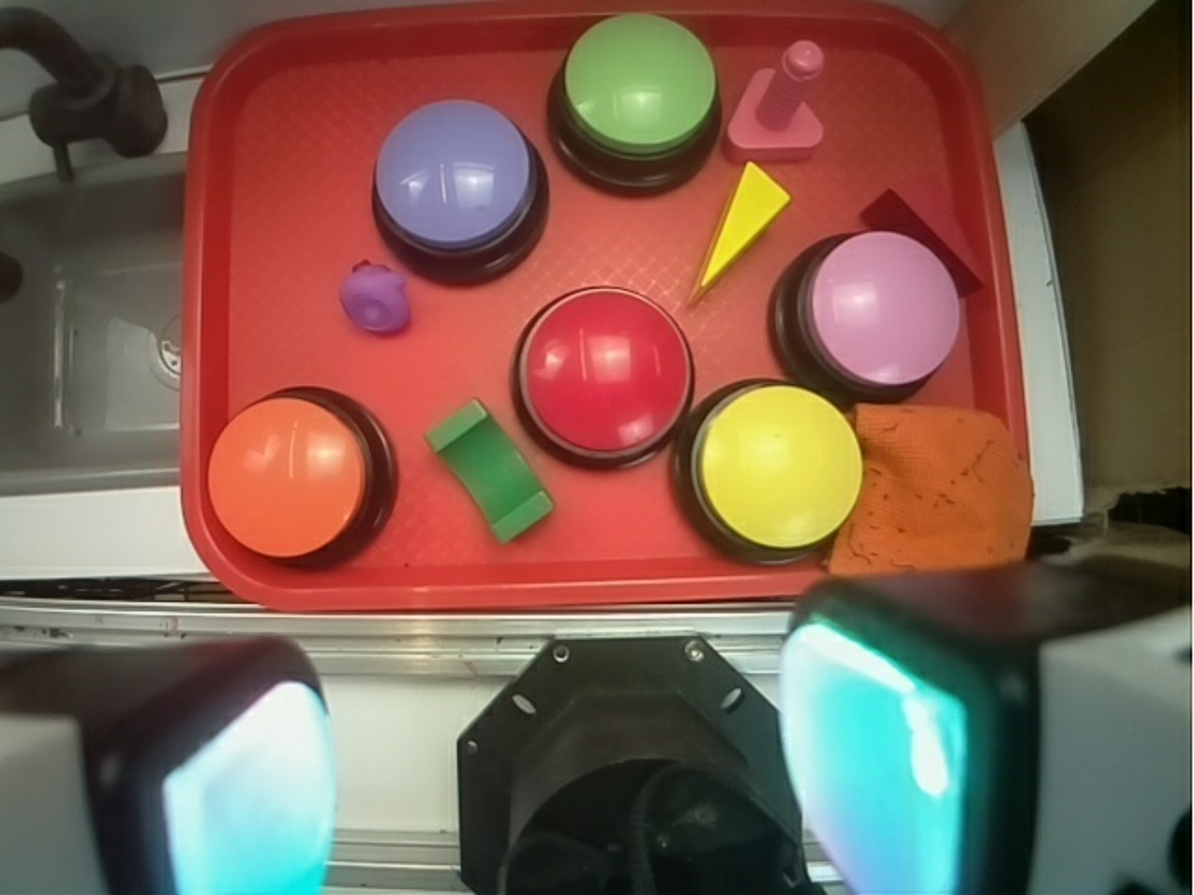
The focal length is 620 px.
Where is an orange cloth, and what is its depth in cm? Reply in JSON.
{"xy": [937, 491], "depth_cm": 26.9}
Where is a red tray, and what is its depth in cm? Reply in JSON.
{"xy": [282, 112], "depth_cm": 31.5}
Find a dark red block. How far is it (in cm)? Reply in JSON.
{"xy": [922, 226], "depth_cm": 27.9}
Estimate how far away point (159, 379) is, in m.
0.315
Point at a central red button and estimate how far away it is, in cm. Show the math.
Position in the image: (605, 373)
Edges: (603, 288), (603, 467)
Apparent size = 467 - 288 = 179 px
Real size ≈ 8.3 cm
Depth = focal length × real size / apparent size = 620 × 8.3 / 179 = 28.7 cm
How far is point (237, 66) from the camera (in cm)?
30.6
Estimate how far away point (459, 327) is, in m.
0.308
